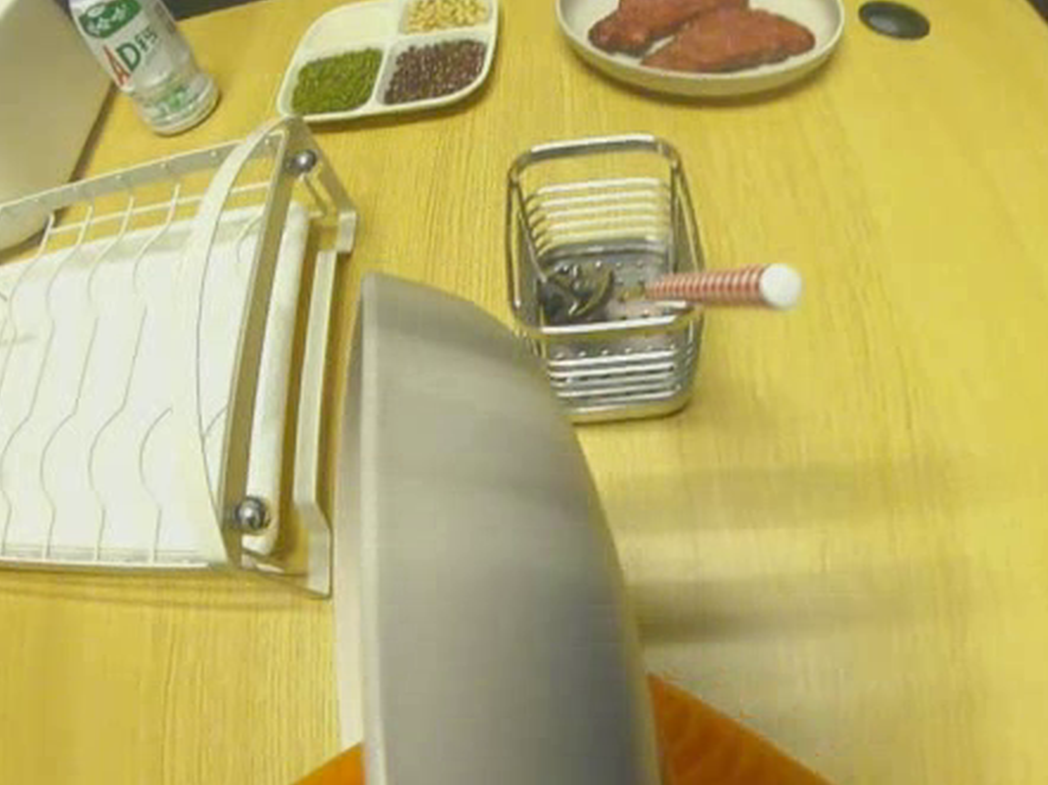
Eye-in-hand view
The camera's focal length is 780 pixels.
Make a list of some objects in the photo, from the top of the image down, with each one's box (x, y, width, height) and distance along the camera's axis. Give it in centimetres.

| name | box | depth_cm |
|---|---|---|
| reddish brown food | [643, 7, 170, 67] | 45.7 |
| metal wire basket | [505, 135, 199, 287] | 35.0 |

